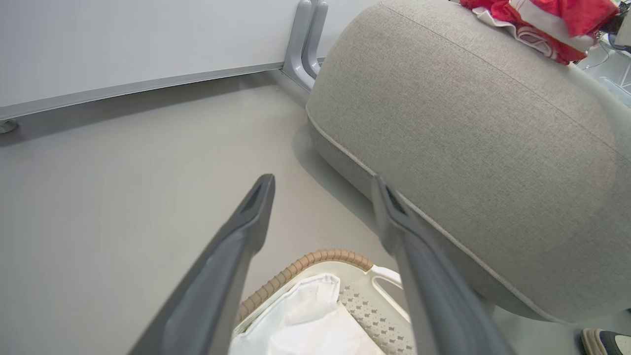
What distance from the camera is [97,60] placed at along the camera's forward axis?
331 millimetres

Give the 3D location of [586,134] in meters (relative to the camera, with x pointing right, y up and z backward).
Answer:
(0.298, 0.038, -0.251)

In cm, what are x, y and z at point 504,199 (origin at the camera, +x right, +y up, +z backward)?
(23.5, -3.8, -29.5)

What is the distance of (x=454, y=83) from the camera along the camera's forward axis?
0.949ft

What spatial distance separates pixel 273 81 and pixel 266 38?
16.3cm

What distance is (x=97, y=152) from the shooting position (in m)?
0.365

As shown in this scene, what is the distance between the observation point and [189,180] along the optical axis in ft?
1.288

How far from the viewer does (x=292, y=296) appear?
23.9 cm

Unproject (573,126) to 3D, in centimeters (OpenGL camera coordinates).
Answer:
(28.6, 4.7, -25.4)

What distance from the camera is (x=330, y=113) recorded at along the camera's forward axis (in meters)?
0.401

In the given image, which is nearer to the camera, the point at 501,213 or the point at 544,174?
the point at 544,174

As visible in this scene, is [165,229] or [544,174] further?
[165,229]

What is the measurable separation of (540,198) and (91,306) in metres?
0.526

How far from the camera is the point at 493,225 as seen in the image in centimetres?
31.5

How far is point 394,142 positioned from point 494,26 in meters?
0.216

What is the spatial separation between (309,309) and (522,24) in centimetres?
48.0

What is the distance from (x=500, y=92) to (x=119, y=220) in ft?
1.671

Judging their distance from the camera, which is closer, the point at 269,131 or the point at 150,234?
the point at 150,234

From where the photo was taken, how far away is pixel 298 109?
0.647 metres

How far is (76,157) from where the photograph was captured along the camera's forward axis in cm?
34.6

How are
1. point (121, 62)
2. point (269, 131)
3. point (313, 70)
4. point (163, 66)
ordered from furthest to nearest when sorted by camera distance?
point (313, 70), point (269, 131), point (163, 66), point (121, 62)

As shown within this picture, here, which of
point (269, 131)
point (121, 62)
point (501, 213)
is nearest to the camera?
point (501, 213)

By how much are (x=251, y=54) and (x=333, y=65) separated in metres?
0.253
